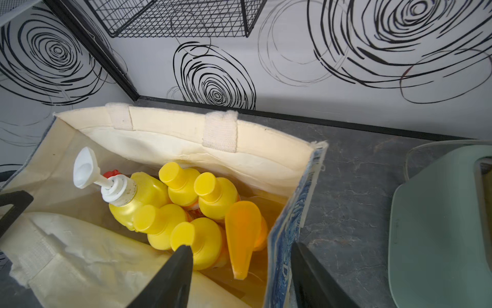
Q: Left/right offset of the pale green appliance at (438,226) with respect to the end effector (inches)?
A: Roughly 9.9 inches to the right.
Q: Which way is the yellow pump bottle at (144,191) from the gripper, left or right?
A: Easy: left.
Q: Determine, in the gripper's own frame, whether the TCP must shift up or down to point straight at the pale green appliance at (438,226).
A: It's down.
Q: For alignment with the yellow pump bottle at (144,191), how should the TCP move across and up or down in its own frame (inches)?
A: Go 5.3 inches to the left and 2.4 inches down.
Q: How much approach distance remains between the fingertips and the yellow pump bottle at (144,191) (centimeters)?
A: Roughly 12.5 centimeters ahead of the tips.
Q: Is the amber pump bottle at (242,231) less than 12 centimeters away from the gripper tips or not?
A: yes
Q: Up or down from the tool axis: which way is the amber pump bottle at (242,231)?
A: In the gripper's frame, the vertical direction toward the amber pump bottle at (242,231) is down.
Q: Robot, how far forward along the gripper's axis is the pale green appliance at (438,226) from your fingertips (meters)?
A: 0.097 meters ahead.
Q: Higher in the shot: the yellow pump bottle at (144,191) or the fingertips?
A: In the shot, the yellow pump bottle at (144,191) appears higher than the fingertips.
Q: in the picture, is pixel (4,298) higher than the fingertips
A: No.
